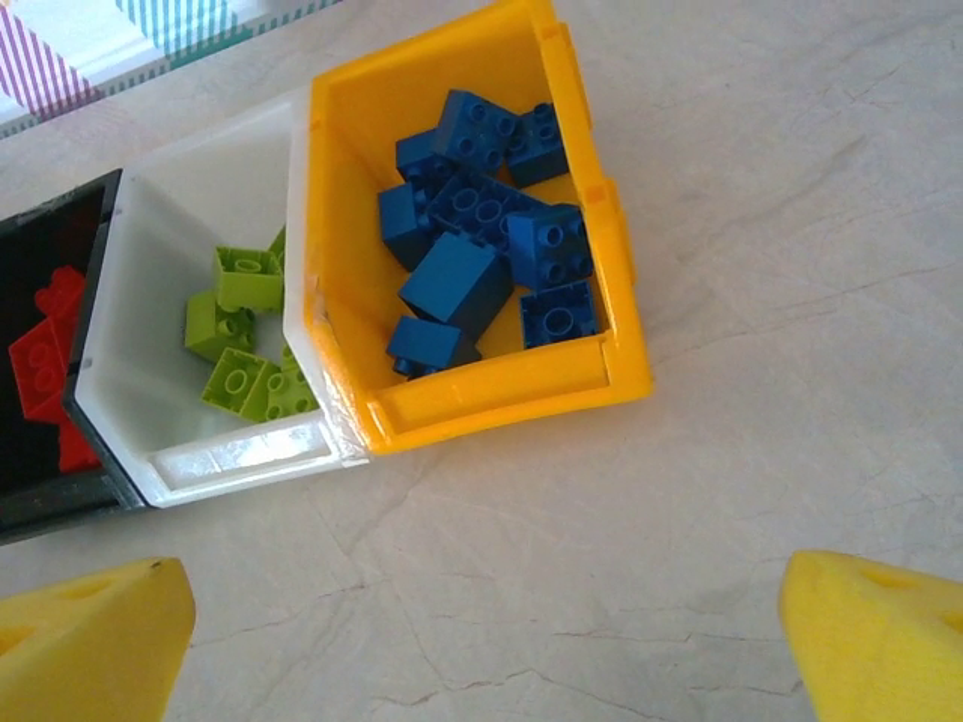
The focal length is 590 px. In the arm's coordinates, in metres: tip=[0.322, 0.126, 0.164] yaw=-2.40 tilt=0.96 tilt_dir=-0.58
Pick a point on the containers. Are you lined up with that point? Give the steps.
Containers: at (497, 396)
Going straight down, the gripper lands at: (620, 622)
Error right in the picture: about -0.033 m
Error up in the picture: about 0.081 m
Picture right, in the arm's axes = (cos(yaw), sin(yaw)) = (cos(-2.40), sin(-2.40)) = (-0.737, -0.675)
Picture up, in the arm's axes = (-sin(yaw), cos(yaw)) = (0.675, -0.737)
Move = error right * picture right + error up * picture up = -0.033 * (-0.737, -0.675) + 0.081 * (0.675, -0.737) = (0.079, -0.037) m
New position = tip + move = (0.322, 0.126) + (0.079, -0.037) = (0.401, 0.089) m
Length of the move = sqrt(0.079^2 + (-0.037)^2) = 0.087 m
Lined up (within 0.02 m)? 0.087 >= 0.02, so no
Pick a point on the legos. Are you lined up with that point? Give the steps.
Legos: at (452, 277)
Going straight down, the gripper lands at: (620, 622)
Error right in the picture: about -0.053 m
Error up in the picture: about 0.142 m
Picture right, in the arm's axes = (cos(yaw), sin(yaw)) = (cos(-2.40), sin(-2.40)) = (-0.737, -0.675)
Picture up, in the arm's axes = (-sin(yaw), cos(yaw)) = (0.675, -0.737)
Move = error right * picture right + error up * picture up = -0.053 * (-0.737, -0.675) + 0.142 * (0.675, -0.737) = (0.135, -0.069) m
New position = tip + move = (0.322, 0.126) + (0.135, -0.069) = (0.457, 0.057) m
Length of the move = sqrt(0.135^2 + (-0.069)^2) = 0.152 m
Lined up (within 0.02 m)? 0.152 >= 0.02, so no
